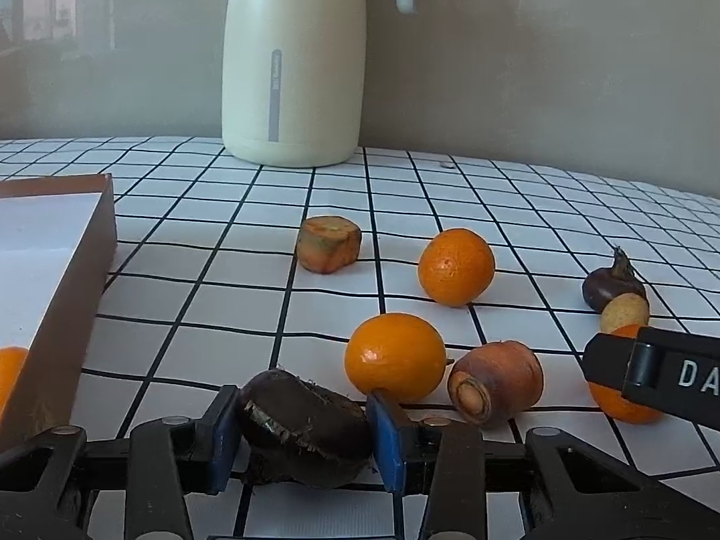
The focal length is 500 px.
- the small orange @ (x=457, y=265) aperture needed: 3.8 cm
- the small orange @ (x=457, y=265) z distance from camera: 22.4 cm
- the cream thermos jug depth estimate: 38.3 cm
